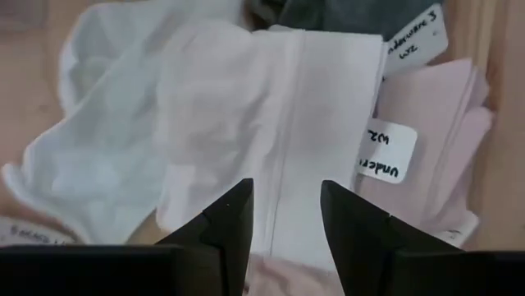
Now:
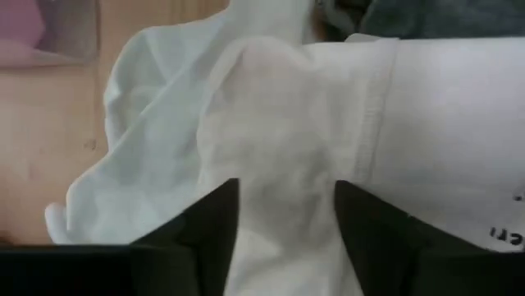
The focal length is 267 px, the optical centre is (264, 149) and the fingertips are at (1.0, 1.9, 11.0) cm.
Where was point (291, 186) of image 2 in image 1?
[228, 132]
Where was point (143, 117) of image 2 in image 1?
[101, 84]
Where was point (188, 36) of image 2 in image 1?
[138, 15]
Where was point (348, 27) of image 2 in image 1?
[271, 18]
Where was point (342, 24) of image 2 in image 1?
[267, 16]
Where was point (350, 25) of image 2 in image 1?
[273, 17]
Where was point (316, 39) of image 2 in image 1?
[246, 25]
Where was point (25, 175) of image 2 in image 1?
out of view
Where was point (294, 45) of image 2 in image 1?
[236, 32]
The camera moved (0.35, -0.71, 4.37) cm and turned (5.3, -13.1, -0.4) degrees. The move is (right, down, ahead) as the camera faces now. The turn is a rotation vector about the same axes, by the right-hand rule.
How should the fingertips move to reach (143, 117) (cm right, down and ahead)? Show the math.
Same point in image 1: (101, 84)
Lens distortion: small
Without the rotation = (101, 84) rotated by (-5.3, 13.1, 0.4) degrees = (178, 114)
Disparity in x = 178 - 143 = 35 px
Pixels from centre = 178 - 264 = -86 px
Depth = (focal length · move right - pixels from centre · move ahead) / disparity = (267 · 0.35 - (-86) · 4.37) / 35 = (93.45 - (-375.82)) / 35 = 469.27 / 35 = 13.4 cm
Right of the camera = (x - centre x) · depth / focal length = (143 - 264) · 13.4 / 267 = -6.1 cm
Down from the camera = (y - centre y) · depth / focal length = (117 - 149) · 13.4 / 267 = -1.6 cm
From the fingertips = (right, down, depth) - fingertips = (-6.1, -1.6, 13.4) - (1.0, 1.9, 11.0) = (-7.1, -3.5, 2.4) cm
If I closed now, would that point be between the fingertips? no
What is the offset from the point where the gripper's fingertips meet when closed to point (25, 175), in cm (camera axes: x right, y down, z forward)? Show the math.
Same point in image 1: out of view, so can't triangulate
Depth by eye ≈ 16.4 cm
Right of the camera ≈ -15.0 cm
Down from the camera ≈ 1.6 cm
From the fingertips = (right, down, depth) - fingertips = (-15.0, 1.6, 16.4) - (1.0, 1.9, 11.0) = (-16.0, -0.3, 5.4) cm
If I closed now, would that point be between the fingertips? no
